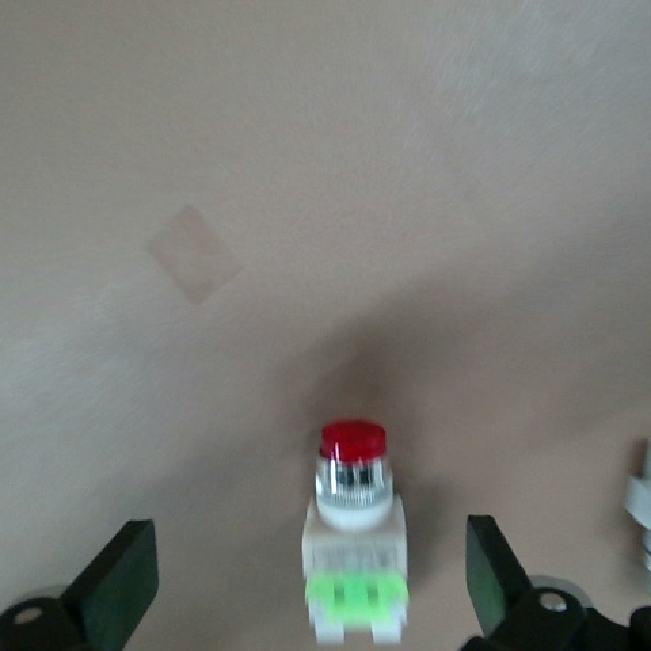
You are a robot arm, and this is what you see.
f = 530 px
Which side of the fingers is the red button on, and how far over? Right by 1.1 cm.
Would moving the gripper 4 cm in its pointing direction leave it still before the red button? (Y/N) N.
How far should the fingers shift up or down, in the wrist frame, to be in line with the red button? Up by 2.3 cm.
